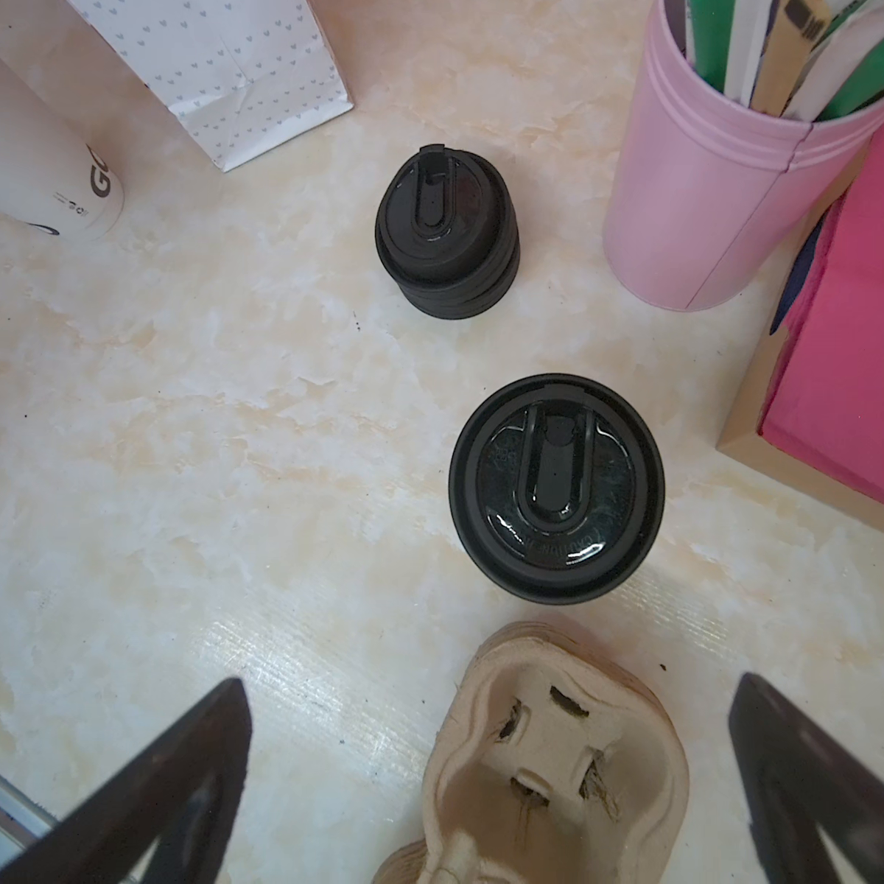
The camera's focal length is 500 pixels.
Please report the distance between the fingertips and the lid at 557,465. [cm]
Around 11.0 cm to the lid at 557,465.
